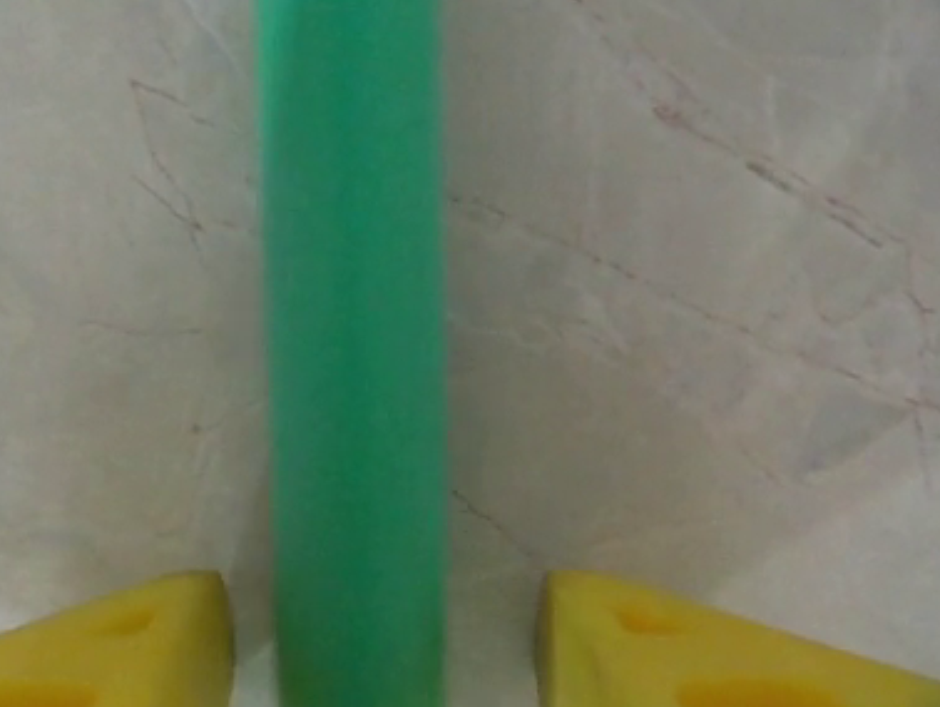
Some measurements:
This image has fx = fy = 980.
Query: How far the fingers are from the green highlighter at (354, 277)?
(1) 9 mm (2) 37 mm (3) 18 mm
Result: (2)
